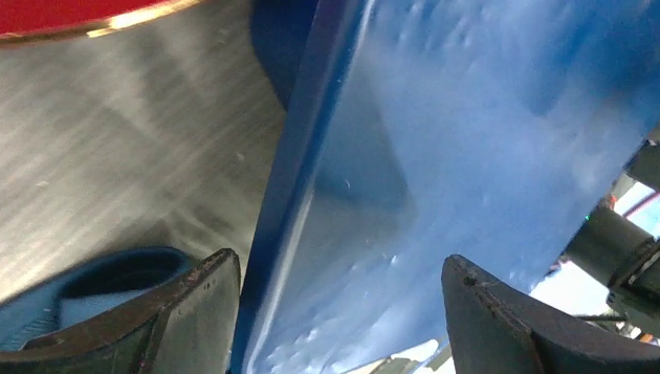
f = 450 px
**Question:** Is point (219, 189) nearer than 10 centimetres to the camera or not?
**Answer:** no

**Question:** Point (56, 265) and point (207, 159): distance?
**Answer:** 6.4 centimetres

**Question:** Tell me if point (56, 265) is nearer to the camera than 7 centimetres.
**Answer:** no

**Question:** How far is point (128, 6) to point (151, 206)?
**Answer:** 8.2 centimetres

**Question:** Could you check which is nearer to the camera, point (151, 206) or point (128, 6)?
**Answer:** point (128, 6)

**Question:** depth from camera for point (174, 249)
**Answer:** 17.5 centimetres

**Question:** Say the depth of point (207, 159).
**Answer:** 17.3 centimetres

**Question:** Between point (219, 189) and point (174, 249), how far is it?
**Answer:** 2.9 centimetres

